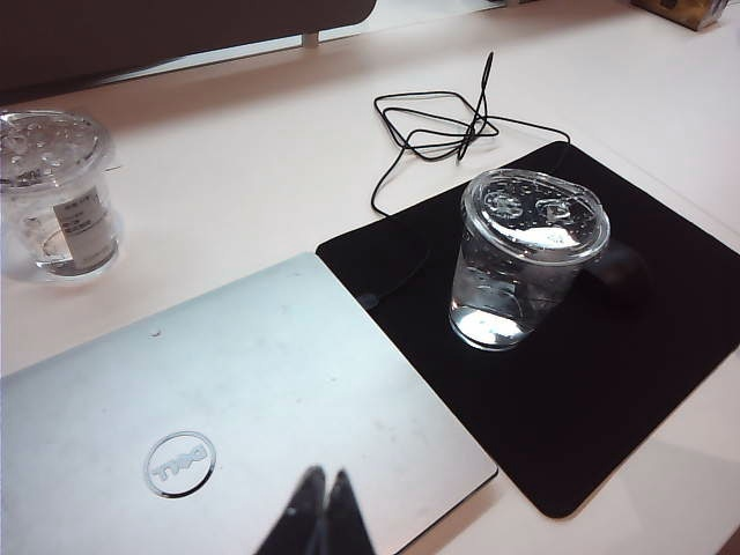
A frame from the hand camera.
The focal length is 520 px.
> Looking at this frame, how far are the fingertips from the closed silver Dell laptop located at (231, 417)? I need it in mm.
264 mm, roughly.
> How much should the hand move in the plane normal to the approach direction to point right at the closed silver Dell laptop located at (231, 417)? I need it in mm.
Shift 88 mm left and 164 mm down.
